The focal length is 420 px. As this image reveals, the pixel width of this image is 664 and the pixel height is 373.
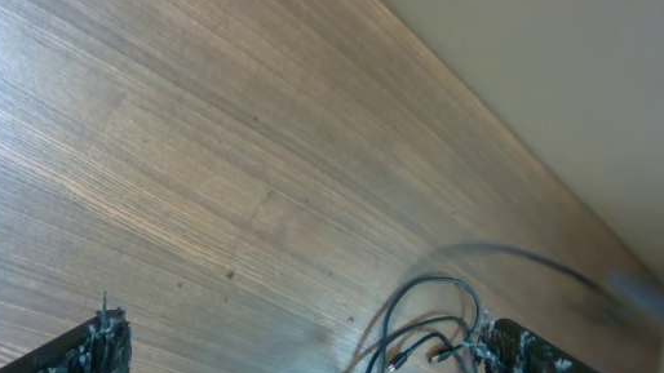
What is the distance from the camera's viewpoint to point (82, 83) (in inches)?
13.84

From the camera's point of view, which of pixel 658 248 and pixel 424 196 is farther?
pixel 658 248

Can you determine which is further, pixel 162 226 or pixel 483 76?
pixel 483 76

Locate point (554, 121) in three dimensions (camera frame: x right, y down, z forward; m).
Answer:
(0.318, -0.093, 0.610)

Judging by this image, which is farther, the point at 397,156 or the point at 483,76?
the point at 483,76

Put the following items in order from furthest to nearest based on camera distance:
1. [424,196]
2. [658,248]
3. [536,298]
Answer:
1. [658,248]
2. [536,298]
3. [424,196]

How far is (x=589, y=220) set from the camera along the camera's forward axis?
2.541 ft

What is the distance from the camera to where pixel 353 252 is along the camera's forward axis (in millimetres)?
496

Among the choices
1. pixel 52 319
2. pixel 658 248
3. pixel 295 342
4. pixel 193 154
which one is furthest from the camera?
pixel 658 248

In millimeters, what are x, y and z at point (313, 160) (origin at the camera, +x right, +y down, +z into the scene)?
(-22, -29, 472)

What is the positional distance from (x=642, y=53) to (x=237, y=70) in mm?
431

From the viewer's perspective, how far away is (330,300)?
1.560 feet

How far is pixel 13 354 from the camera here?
318 mm

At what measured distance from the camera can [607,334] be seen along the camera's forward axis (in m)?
0.794

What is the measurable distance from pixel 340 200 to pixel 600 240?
57.9cm

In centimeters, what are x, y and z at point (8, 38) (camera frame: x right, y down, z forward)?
(-26.2, -12.0, 32.5)

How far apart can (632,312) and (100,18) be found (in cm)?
101.6

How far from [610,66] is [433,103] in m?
0.203

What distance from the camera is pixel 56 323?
0.335m

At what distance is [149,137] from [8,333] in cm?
19.4

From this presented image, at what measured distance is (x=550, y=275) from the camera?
2.309ft

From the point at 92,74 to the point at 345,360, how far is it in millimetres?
396

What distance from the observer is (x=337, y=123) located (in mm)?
492
